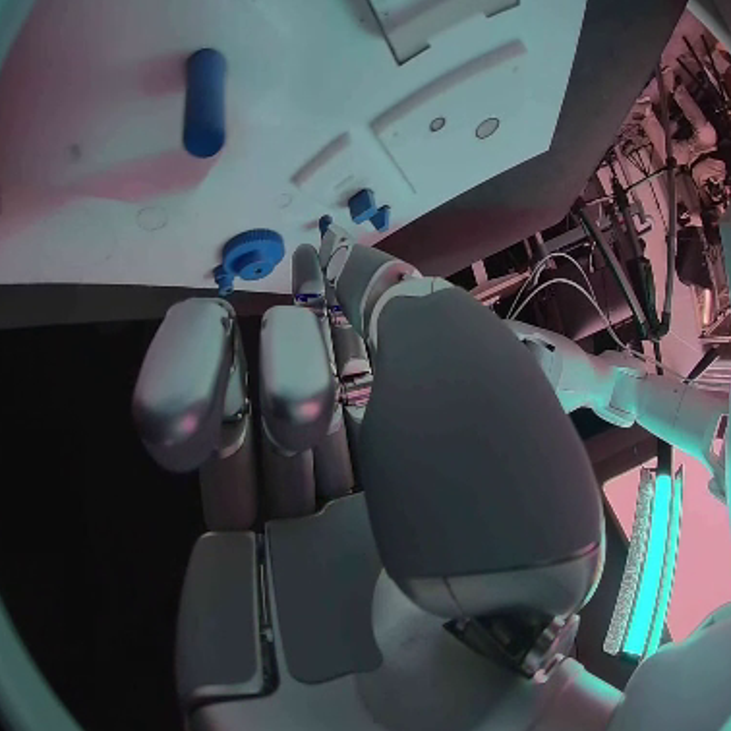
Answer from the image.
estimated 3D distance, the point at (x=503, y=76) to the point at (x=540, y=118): 8.5 centimeters.
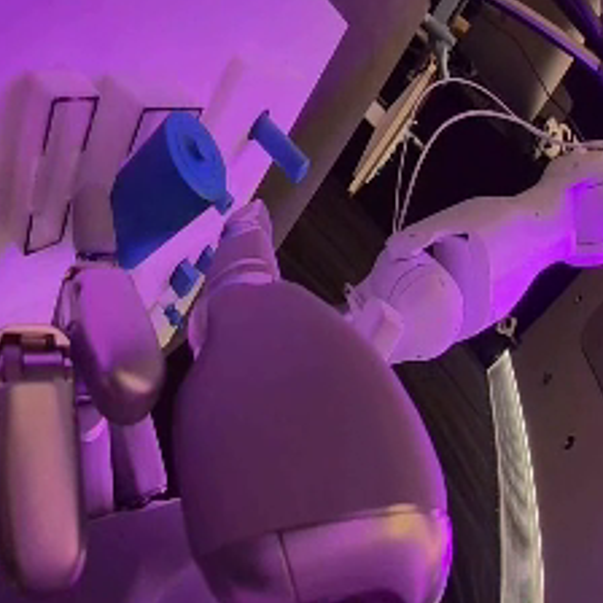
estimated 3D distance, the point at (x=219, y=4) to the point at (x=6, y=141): 10.2 centimeters.
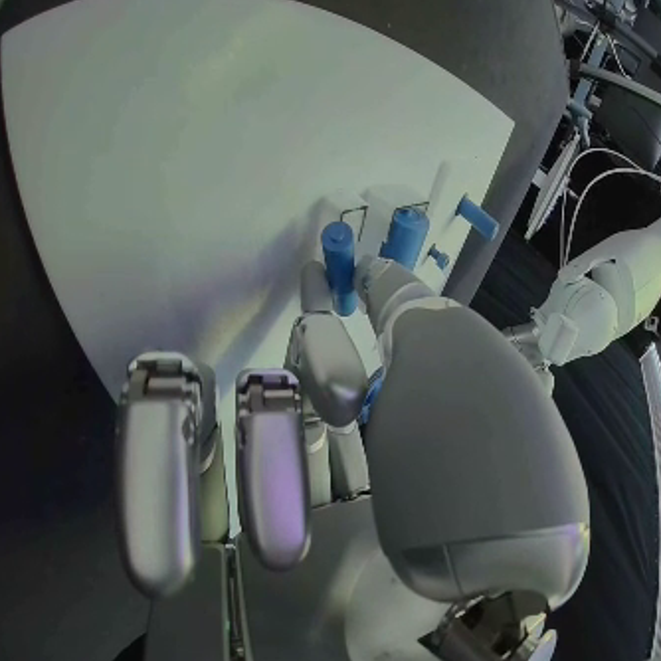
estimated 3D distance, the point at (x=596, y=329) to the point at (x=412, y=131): 34.2 centimeters.
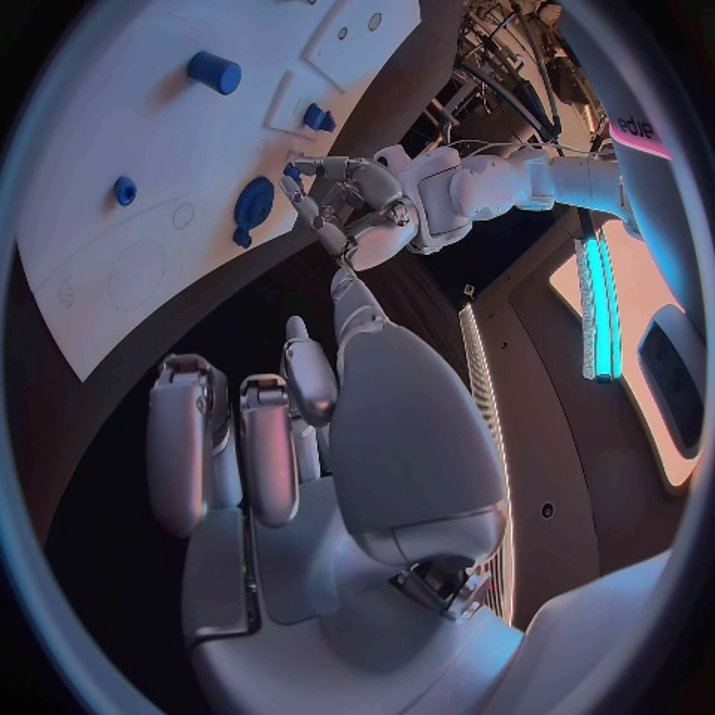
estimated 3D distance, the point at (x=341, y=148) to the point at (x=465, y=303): 297.5 centimeters.
